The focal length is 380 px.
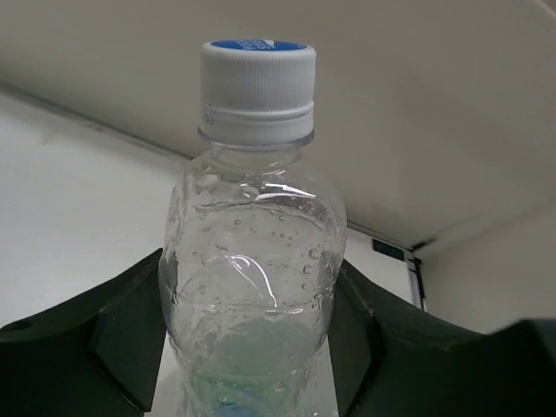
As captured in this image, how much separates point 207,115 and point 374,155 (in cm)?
62.9

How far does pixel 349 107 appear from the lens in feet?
1.999

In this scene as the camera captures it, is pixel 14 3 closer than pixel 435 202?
Yes

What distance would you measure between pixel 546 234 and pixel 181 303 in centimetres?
87.1

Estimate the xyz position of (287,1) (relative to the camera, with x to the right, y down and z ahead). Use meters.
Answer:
(0.011, -0.258, 0.473)

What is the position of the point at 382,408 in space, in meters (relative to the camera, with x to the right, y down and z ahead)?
(0.019, 0.035, 0.066)

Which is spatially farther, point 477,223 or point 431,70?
point 477,223

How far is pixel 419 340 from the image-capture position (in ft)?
0.202

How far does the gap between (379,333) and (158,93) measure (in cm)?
60.6

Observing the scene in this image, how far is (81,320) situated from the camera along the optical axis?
0.248 feet

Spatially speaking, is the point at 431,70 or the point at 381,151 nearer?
the point at 431,70

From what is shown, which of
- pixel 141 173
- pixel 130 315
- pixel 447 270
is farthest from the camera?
pixel 447 270

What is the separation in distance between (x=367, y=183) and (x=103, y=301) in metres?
0.719

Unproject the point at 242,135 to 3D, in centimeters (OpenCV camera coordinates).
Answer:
(-1.0, -2.1, 10.7)

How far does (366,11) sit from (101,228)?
49.5 cm

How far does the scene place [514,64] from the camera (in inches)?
21.03

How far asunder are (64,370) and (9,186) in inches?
23.96

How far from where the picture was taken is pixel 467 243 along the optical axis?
36.54 inches

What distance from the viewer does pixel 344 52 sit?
0.529 m

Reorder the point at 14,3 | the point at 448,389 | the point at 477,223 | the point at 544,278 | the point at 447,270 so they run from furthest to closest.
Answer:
the point at 447,270, the point at 477,223, the point at 544,278, the point at 14,3, the point at 448,389

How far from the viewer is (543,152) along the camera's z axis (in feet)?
2.214

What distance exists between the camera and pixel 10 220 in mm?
523

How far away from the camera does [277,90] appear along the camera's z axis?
4.02 inches
